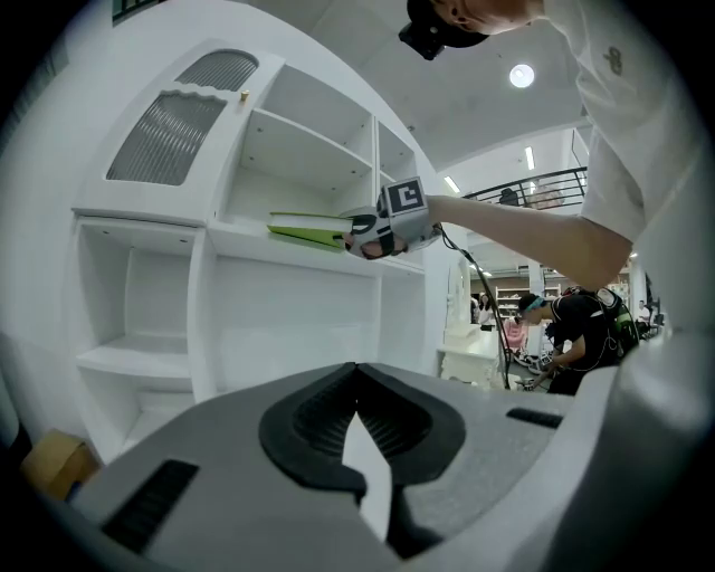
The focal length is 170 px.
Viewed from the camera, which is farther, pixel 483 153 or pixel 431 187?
pixel 483 153

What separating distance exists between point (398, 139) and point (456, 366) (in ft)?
4.929

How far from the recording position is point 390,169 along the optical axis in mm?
793

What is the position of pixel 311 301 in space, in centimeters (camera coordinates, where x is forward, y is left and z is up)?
(61.1, 17.1, -6.0)

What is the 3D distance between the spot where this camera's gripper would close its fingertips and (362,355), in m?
0.702

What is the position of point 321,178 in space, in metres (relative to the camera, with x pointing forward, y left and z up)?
(0.541, 0.130, 0.384)

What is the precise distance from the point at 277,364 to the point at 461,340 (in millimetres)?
1330

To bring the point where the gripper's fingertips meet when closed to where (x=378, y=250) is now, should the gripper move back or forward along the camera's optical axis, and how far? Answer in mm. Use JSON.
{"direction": "forward", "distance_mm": 165}

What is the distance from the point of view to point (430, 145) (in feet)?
10.009

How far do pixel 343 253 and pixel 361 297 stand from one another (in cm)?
38.1

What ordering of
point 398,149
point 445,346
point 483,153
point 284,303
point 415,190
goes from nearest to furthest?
point 415,190, point 284,303, point 398,149, point 445,346, point 483,153

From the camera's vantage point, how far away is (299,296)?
22.98 inches

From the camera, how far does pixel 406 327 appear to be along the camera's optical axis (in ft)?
2.303

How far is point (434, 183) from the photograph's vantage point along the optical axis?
136.3 centimetres

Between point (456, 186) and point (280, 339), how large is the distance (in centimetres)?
506.5

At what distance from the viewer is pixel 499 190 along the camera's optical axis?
2.788 meters

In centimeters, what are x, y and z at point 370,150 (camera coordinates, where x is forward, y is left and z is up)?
(50.0, -4.6, 47.4)

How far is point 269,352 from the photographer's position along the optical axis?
1.651ft

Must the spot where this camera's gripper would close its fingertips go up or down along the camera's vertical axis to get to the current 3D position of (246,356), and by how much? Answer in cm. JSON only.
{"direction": "down", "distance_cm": 17.5}

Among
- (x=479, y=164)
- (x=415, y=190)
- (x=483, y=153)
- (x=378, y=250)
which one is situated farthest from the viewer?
(x=479, y=164)

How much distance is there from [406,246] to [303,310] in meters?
0.457

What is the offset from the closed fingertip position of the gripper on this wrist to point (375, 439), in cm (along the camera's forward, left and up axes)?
(-3.0, -0.3, -4.0)

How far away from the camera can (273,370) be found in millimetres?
502

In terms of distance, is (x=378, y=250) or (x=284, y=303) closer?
(x=378, y=250)

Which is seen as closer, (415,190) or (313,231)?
(415,190)

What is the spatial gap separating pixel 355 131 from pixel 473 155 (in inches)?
154.88

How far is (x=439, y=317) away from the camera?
122.9cm
